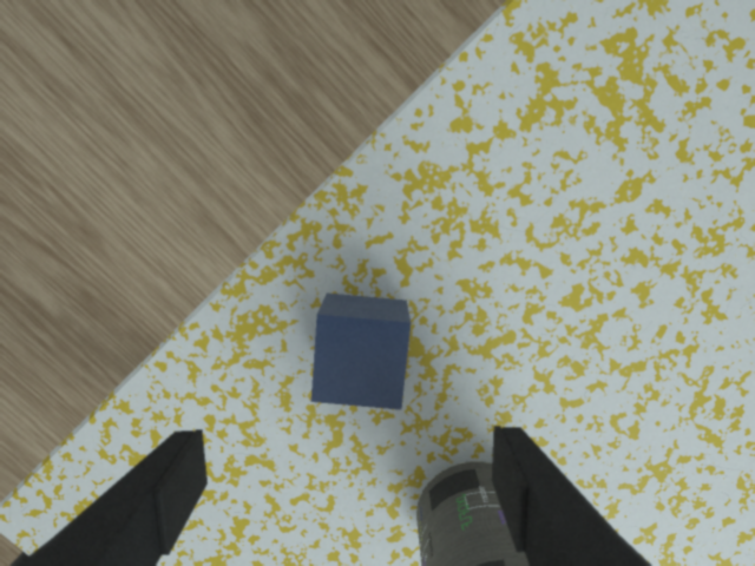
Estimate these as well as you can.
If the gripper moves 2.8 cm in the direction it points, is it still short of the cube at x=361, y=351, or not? yes
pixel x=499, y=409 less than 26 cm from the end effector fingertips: yes
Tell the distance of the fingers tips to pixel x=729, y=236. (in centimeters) 18.3 cm
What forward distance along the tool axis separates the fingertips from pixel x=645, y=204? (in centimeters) 8.7 cm
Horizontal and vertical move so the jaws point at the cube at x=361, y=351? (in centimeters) 0.2 cm right, then 1.1 cm up
